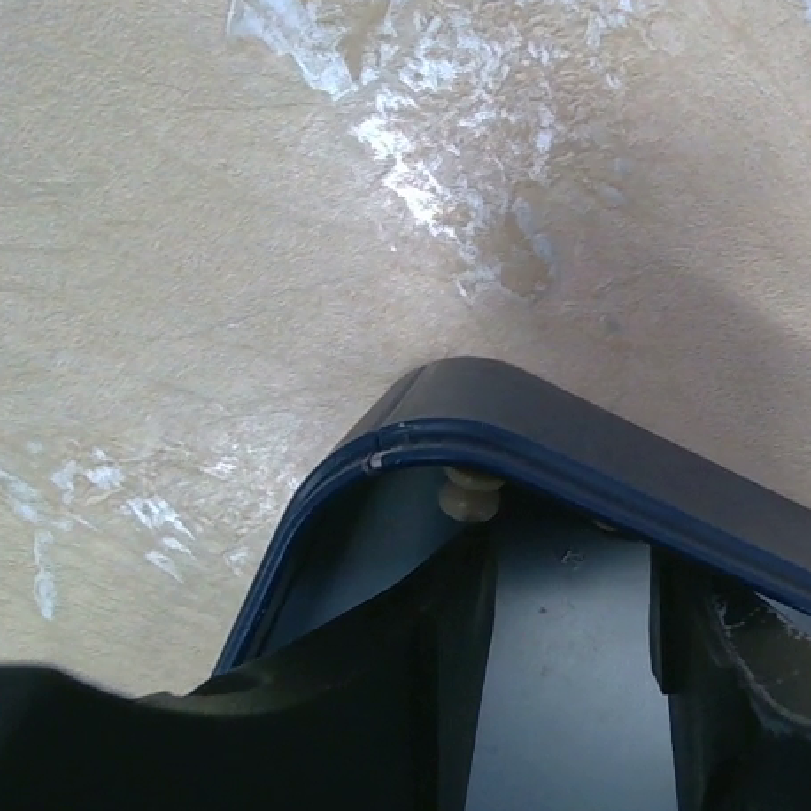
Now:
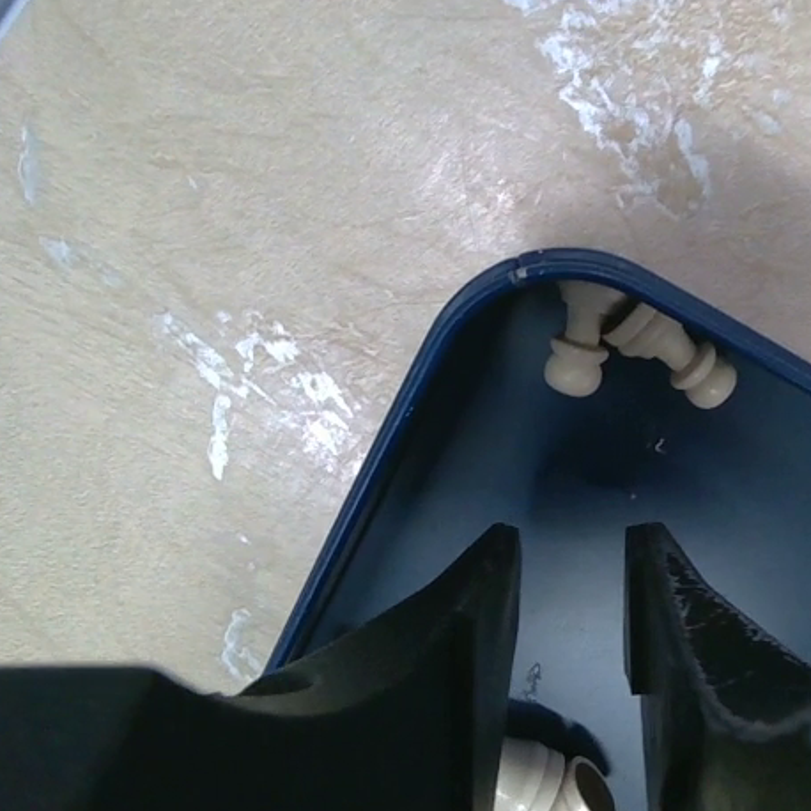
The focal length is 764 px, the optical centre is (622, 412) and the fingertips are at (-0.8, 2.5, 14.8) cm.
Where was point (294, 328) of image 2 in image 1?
[117, 452]
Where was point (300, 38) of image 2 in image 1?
[82, 139]
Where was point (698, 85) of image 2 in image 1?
[533, 161]
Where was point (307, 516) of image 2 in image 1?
[157, 649]
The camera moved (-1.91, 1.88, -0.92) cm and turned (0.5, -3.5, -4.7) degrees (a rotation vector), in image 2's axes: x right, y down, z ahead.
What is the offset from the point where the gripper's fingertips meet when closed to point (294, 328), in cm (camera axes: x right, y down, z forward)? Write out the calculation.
Same point in image 1: (117, 452)
Lens distortion: small
Without the rotation = (117, 452) rotated by (-0.5, 3.5, 4.7) degrees = (180, 419)
Parallax in x = 180 - 294 = -114 px
Pixels from centre = 180 - 622 = -442 px
Depth = (focal length · move right - pixels from centre · move ahead) / parallax = (764 · (-1.91) - (-442) · (-0.92)) / (-114) = (-1459.24 - 406.64) / (-114) = -1865.88 / (-114) = 16.4 cm
Right of the camera = (x - centre x) · depth / focal length = (294 - 622) · 16.4 / 764 = -7.0 cm
Down from the camera = (y - centre y) · depth / focal length = (328 - 412) · 16.4 / 764 = -1.8 cm
Offset = (right, down, depth) - fingertips = (-7.0, -1.8, 16.4) - (-0.8, 2.5, 14.8) = (-6.2, -4.3, 1.6) cm
Would the fingertips close on that exact spot? no
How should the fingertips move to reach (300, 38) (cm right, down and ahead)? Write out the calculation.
Same point in image 1: (82, 139)
Lens distortion: small
Without the rotation = (82, 139) rotated by (-0.5, 3.5, 4.7) degrees = (173, 117)
Parallax in x = 173 - 300 = -127 px
Pixels from centre = 173 - 622 = -449 px
Depth = (focal length · move right - pixels from centre · move ahead) / parallax = (764 · (-1.91) - (-449) · (-0.92)) / (-127) = (-1459.24 - 413.08) / (-127) = -1872.32 / (-127) = 14.7 cm
Right of the camera = (x - centre x) · depth / focal length = (300 - 622) · 14.7 / 764 = -6.2 cm
Down from the camera = (y - centre y) · depth / focal length = (38 - 412) · 14.7 / 764 = -7.2 cm
Offset = (right, down, depth) - fingertips = (-6.2, -7.2, 14.7) - (-0.8, 2.5, 14.8) = (-5.4, -9.7, -0.1) cm
Would the fingertips close on that exact spot? no
